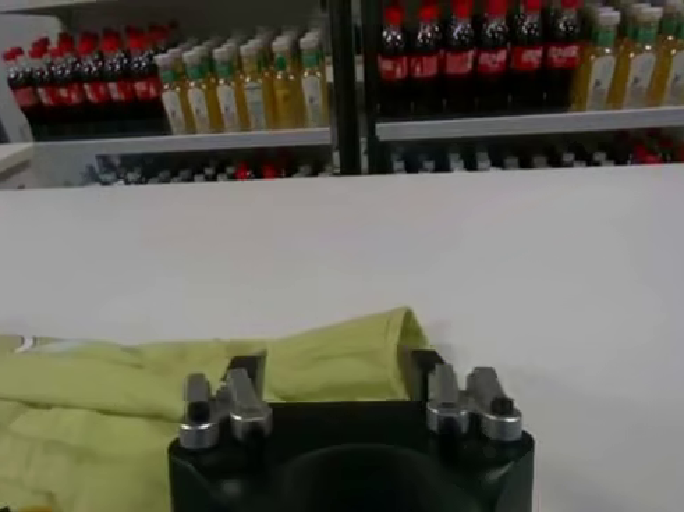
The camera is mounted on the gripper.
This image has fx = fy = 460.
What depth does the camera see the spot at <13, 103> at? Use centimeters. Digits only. 181.6
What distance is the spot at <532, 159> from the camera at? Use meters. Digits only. 1.221
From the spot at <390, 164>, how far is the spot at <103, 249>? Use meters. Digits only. 0.902
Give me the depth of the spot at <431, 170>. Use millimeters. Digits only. 1236
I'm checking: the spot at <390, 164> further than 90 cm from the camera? yes
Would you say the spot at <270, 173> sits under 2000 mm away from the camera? yes
